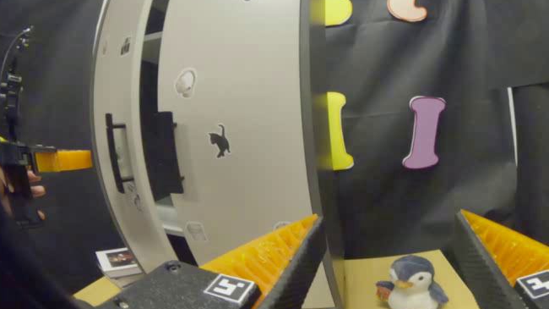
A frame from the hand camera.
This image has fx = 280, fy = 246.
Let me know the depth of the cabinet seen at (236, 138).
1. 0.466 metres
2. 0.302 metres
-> 1
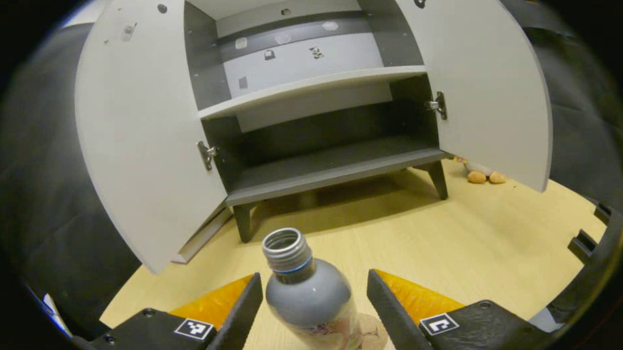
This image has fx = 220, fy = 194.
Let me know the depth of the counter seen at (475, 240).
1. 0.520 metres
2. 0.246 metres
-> 2
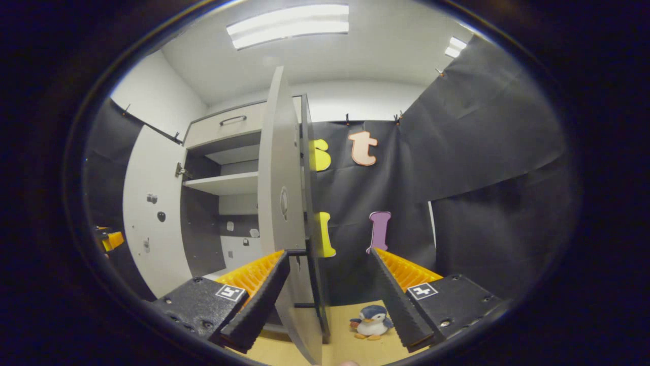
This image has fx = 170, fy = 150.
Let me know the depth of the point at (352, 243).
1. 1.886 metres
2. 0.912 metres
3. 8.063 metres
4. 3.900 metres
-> 2
